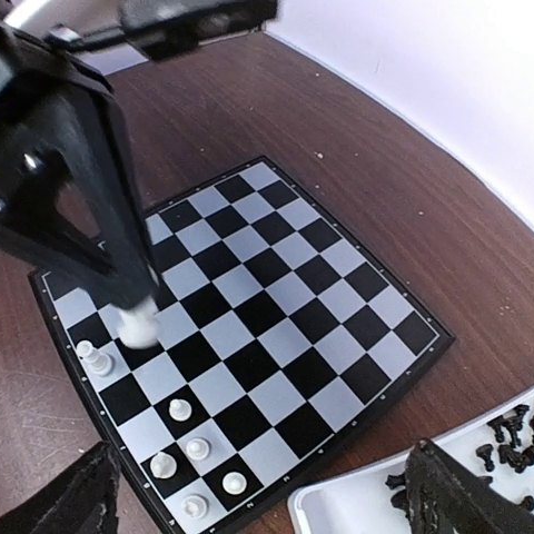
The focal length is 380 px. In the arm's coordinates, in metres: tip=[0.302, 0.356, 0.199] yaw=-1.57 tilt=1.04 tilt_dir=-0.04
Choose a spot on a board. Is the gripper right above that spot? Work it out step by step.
Board: at (293, 338)
Spot straight below the gripper: (249, 486)
Error right in the image ≈ 0.034 m
Error up in the image ≈ 0.114 m
Image right, in the arm's axes = (cos(yaw), sin(yaw)) = (cos(-1.57), sin(-1.57)) = (0.001, -1.000)
Image up, in the arm's axes = (-sin(yaw), cos(yaw)) = (1.000, 0.001)
Move = error right · image right + error up · image up = 0.034 · (0.001, -1.000) + 0.114 · (1.000, 0.001) = (0.114, -0.034) m
Goal = tip + move = (0.302, 0.356) + (0.114, -0.034) = (0.416, 0.322) m
Length of the move = √(0.114² + (-0.034)²) = 0.119 m
Lined up (within 0.02 m)? 0.119 ≥ 0.02, so no
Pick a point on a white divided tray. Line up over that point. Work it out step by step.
White divided tray: at (349, 503)
Spot straight below the gripper: (249, 486)
Error right in the image ≈ 0.074 m
Error up in the image ≈ -0.016 m
Image right, in the arm's axes = (cos(yaw), sin(yaw)) = (cos(-1.57), sin(-1.57)) = (0.001, -1.000)
Image up, in the arm's axes = (-sin(yaw), cos(yaw)) = (1.000, 0.001)
Move = error right · image right + error up · image up = 0.074 · (0.001, -1.000) + (-0.016) · (1.000, 0.001) = (-0.016, -0.074) m
Goal = tip + move = (0.302, 0.356) + (-0.016, -0.074) = (0.286, 0.282) m
Length of the move = √((-0.016)² + (-0.074)²) = 0.076 m
Already lined up (within 0.02 m)? 0.076 ≥ 0.02, so no
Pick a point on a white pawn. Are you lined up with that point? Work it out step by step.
White pawn: at (98, 361)
Spot straight below the gripper: (249, 486)
Error right in the image ≈ -0.117 m
Error up in the image ≈ 0.087 m
Image right, in the arm's axes = (cos(yaw), sin(yaw)) = (cos(-1.57), sin(-1.57)) = (0.001, -1.000)
Image up, in the arm's axes = (-sin(yaw), cos(yaw)) = (1.000, 0.001)
Move = error right · image right + error up · image up = -0.117 · (0.001, -1.000) + 0.087 · (1.000, 0.001) = (0.087, 0.117) m
Goal = tip + move = (0.302, 0.356) + (0.087, 0.117) = (0.389, 0.473) m
Length of the move = √(0.087² + 0.117²) = 0.146 m
Lined up (within 0.02 m)? 0.146 ≥ 0.02, so no
